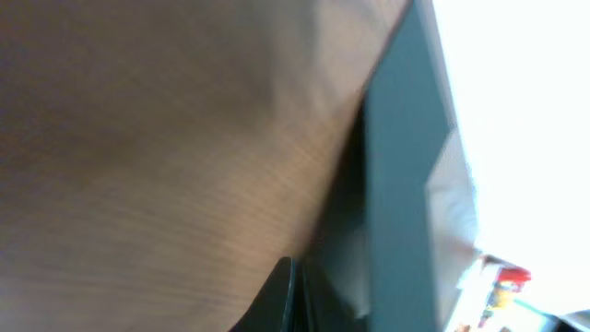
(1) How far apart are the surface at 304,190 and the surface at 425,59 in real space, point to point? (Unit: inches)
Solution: 6.2 in
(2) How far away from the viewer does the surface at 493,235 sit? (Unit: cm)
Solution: 92.5 cm
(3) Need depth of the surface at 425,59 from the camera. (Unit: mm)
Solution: 247 mm
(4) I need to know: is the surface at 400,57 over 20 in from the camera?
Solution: Nope
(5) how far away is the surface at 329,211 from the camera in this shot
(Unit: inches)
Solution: 8.4 in
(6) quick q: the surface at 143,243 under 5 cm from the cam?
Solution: Nope
